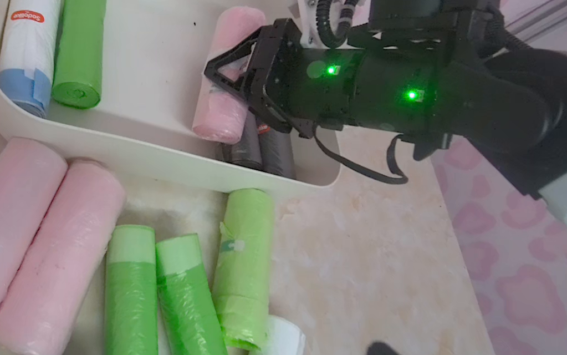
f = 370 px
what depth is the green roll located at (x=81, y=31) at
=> 11.7 inches.
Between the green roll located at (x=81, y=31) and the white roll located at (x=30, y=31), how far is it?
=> roughly 1.9 inches
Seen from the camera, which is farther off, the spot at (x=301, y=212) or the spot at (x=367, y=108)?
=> The spot at (x=301, y=212).
